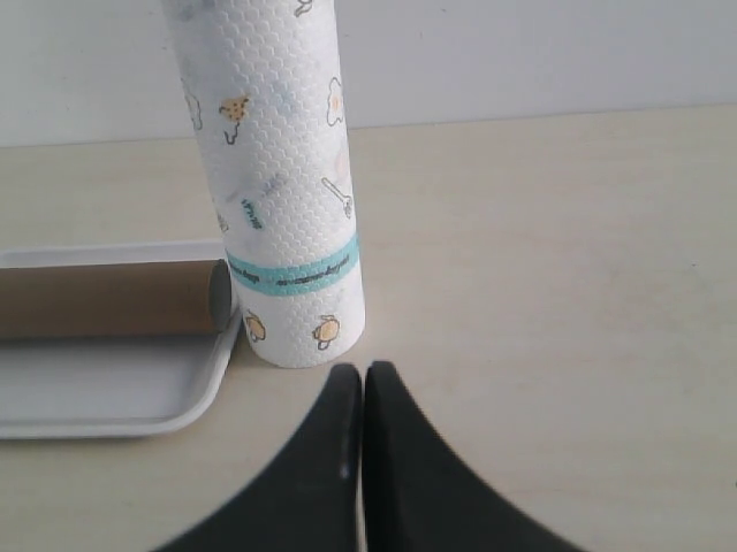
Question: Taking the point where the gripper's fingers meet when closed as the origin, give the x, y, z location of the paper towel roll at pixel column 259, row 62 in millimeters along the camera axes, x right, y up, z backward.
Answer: (-48, 118, -138)

